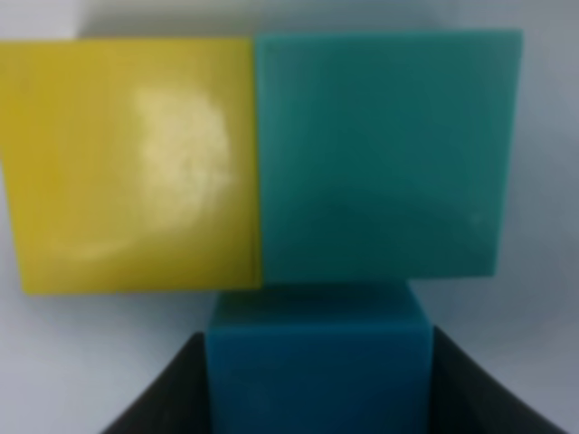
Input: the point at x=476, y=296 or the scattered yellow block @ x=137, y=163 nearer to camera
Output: The scattered yellow block @ x=137, y=163.
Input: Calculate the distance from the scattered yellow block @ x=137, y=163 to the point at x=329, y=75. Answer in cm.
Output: 3.7 cm.
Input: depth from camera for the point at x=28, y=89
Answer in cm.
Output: 9.5 cm.
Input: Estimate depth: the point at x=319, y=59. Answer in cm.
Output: 9.3 cm.
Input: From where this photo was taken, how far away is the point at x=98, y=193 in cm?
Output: 10.0 cm.
